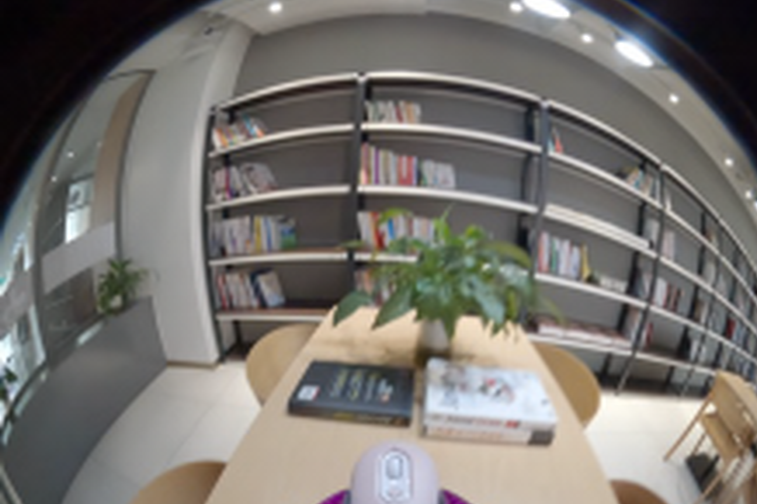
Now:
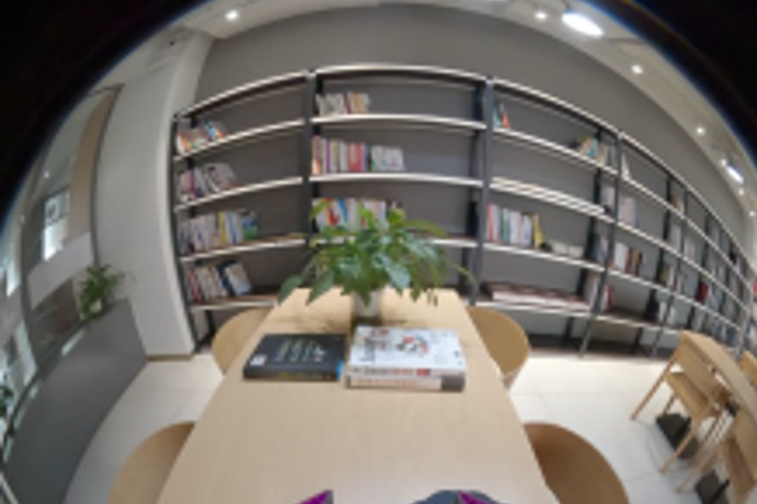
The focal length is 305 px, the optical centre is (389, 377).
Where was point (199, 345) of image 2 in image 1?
[224, 356]
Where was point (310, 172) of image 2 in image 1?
[358, 181]
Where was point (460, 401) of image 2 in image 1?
[548, 457]
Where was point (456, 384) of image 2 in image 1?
[545, 438]
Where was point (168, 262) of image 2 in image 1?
[196, 264]
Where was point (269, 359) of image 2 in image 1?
[321, 393]
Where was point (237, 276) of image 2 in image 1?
[271, 286]
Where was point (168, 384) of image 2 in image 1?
[188, 393]
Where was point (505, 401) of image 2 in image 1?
[590, 456]
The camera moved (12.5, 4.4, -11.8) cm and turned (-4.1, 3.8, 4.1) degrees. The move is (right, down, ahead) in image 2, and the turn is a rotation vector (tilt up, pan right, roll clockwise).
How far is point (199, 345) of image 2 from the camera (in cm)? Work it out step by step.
In image 1: (224, 356)
Lens distortion: too large to triangulate
Depth: about 228.5 cm
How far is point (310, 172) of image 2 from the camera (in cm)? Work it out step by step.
In image 1: (358, 181)
Lens distortion: too large to triangulate
Depth: about 153.9 cm
